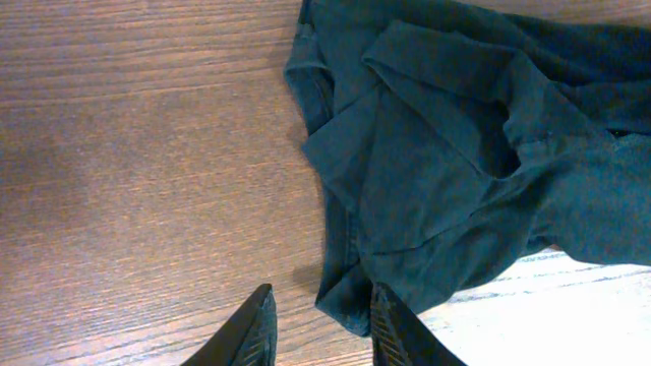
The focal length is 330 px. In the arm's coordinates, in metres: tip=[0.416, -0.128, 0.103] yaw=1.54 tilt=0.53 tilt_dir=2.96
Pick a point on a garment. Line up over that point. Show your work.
Garment: at (475, 107)
Spot straight below the gripper: (309, 249)
Gap right in the image ≈ 0.102 m
Gap up in the image ≈ 0.089 m
Image right, in the arm's axes = (cos(yaw), sin(yaw)) = (cos(1.54), sin(1.54)) = (0.031, 1.000)
Image up, in the arm's axes = (-sin(yaw), cos(yaw)) = (-1.000, 0.031)
Move = gap right × image right + gap up × image up = 0.102 × (0.031, 1.000) + 0.089 × (-1.000, 0.031) = (-0.086, 0.105) m
Goal = tip + move = (0.416, -0.128) + (-0.086, 0.105) = (0.330, -0.023) m
Length of the move = √((-0.086)² + 0.105²) = 0.136 m
Already lined up (within 0.02 m)? 0.136 ≥ 0.02, so no
